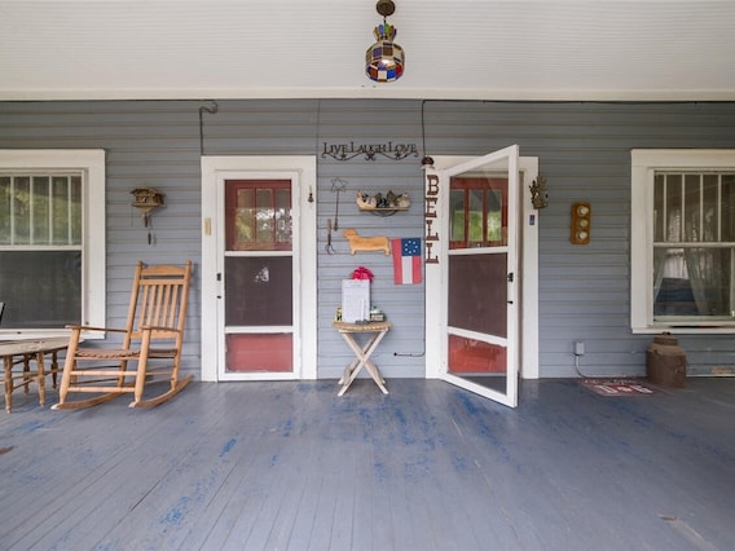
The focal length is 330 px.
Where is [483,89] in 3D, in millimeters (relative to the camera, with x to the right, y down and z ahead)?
(1138, -1818, 3239)

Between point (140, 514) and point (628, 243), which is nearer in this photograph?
point (140, 514)

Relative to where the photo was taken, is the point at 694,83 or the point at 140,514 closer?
the point at 140,514

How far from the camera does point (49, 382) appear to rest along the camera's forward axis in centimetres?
315

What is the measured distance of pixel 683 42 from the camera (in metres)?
2.57

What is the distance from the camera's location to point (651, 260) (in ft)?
10.8

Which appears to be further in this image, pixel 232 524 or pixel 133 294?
pixel 133 294

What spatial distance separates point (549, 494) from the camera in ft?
5.31

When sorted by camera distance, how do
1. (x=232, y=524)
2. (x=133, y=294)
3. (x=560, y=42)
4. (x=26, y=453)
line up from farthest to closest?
(x=133, y=294), (x=560, y=42), (x=26, y=453), (x=232, y=524)

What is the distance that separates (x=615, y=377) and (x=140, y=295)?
15.5ft

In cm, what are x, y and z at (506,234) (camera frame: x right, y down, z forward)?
(120, -35, 284)

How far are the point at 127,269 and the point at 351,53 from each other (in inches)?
114

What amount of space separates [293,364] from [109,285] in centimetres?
195

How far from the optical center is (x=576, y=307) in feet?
10.8

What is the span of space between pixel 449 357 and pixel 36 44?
436 centimetres

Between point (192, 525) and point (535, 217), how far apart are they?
3443 mm

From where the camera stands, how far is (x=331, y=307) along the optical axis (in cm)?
329

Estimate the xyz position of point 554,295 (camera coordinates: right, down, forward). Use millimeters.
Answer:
(1884, 202, 3309)

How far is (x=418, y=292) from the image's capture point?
3279mm

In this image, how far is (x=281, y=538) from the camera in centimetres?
138

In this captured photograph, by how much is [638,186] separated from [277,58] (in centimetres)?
363

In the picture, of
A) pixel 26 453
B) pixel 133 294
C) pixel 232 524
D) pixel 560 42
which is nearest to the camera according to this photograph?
pixel 232 524

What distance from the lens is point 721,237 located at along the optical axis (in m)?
3.31
